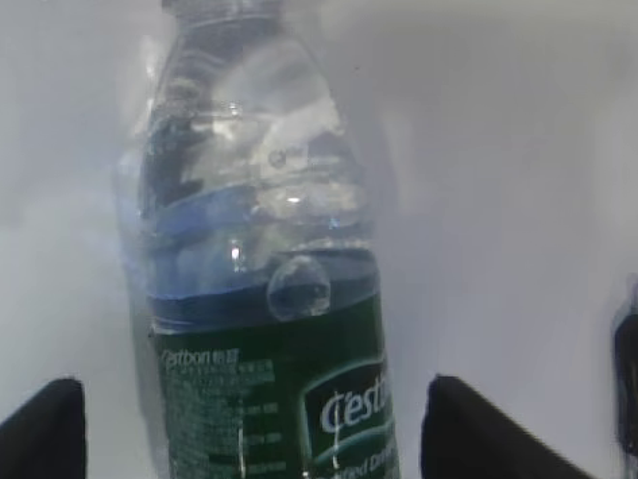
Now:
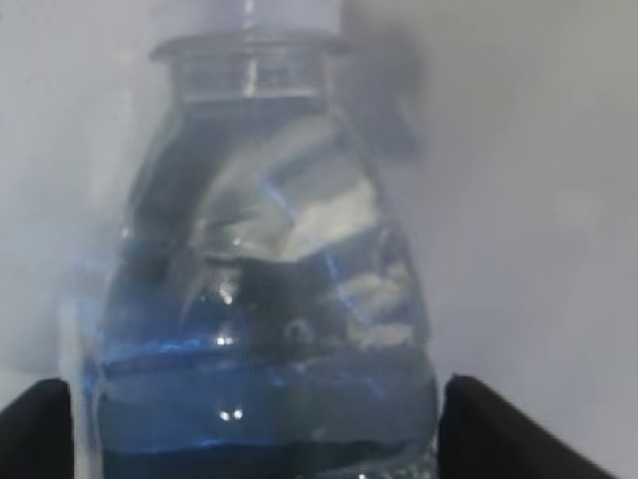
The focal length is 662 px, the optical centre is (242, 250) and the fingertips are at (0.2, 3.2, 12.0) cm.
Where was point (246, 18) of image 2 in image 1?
out of view
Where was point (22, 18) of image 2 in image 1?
out of view
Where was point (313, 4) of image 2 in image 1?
out of view
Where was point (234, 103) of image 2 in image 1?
[219, 23]
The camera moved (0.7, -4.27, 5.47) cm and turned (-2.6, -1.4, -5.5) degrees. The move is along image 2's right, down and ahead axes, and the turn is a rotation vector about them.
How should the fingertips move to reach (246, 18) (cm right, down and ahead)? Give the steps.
Match in image 1: out of view, so can't triangulate
Estimated depth ≈ 13.3 cm
Right of the camera = (x - centre x) * depth / focal length = (246 - 242) * 13.3 / 662 = 0.1 cm
Down from the camera = (y - centre y) * depth / focal length = (18 - 250) * 13.3 / 662 = -4.7 cm
Offset = (right, down, depth) - fingertips = (0.1, -4.7, 13.3) - (0.2, 3.2, 12.0) = (-0.1, -7.9, 1.3) cm
Is that point where the fingertips would close? no
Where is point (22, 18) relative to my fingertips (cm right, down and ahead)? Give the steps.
Match in image 1: out of view, so can't triangulate
Estimated depth ≈ 12.5 cm
Right of the camera = (x - centre x) * depth / focal length = (22 - 242) * 12.5 / 662 = -4.2 cm
Down from the camera = (y - centre y) * depth / focal length = (18 - 250) * 12.5 / 662 = -4.4 cm
Offset = (right, down, depth) - fingertips = (-4.2, -4.4, 12.5) - (0.2, 3.2, 12.0) = (-4.4, -7.6, 0.5) cm
Is that point where the fingertips would close? no
